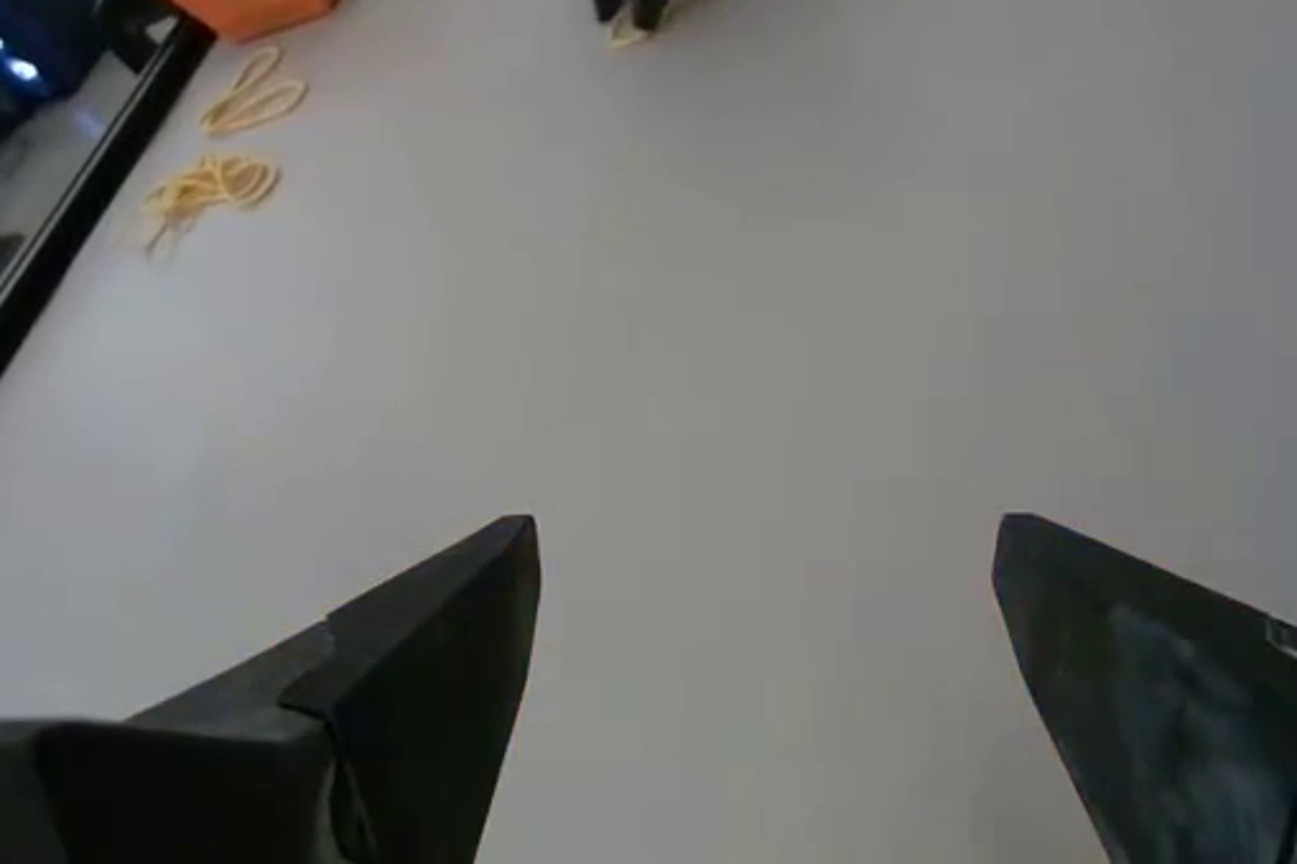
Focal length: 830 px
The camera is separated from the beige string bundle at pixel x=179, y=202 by 50.4 cm.
